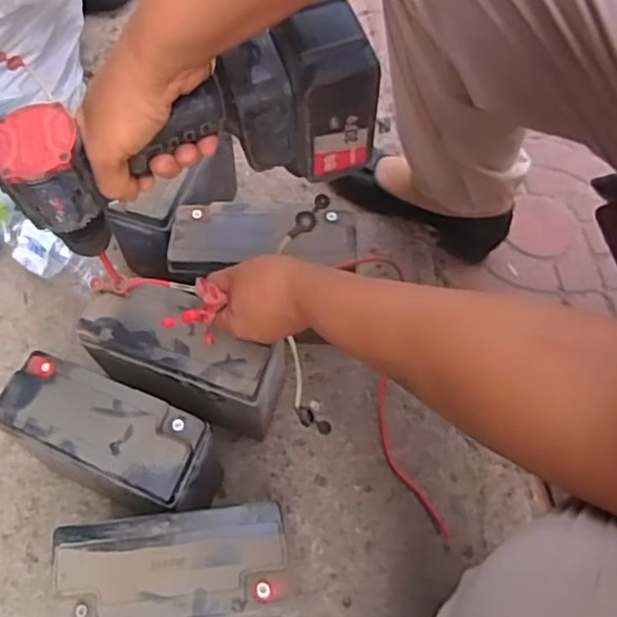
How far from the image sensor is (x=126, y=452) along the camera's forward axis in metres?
0.498

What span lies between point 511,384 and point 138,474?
1.006ft

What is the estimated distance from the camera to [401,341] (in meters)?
0.367

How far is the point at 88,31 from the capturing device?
0.956 m

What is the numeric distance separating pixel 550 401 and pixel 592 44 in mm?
271

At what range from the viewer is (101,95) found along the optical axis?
1.139 ft

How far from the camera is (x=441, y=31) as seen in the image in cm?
47.7

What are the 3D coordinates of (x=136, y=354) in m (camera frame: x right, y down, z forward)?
(-0.156, 0.039, 0.544)

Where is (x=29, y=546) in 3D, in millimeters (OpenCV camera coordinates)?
(-286, 239, 619)

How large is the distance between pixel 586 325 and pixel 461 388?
0.208ft

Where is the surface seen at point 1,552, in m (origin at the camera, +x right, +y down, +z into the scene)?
(-0.314, 0.245, 0.615)

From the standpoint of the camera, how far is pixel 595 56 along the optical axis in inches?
17.33

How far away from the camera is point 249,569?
1.526ft

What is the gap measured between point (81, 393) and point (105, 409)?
0.086 feet

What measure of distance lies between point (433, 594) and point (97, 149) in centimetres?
50.0

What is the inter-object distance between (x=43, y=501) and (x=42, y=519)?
18 mm

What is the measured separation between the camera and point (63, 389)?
1.703 ft

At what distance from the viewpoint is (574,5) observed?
42.8 centimetres
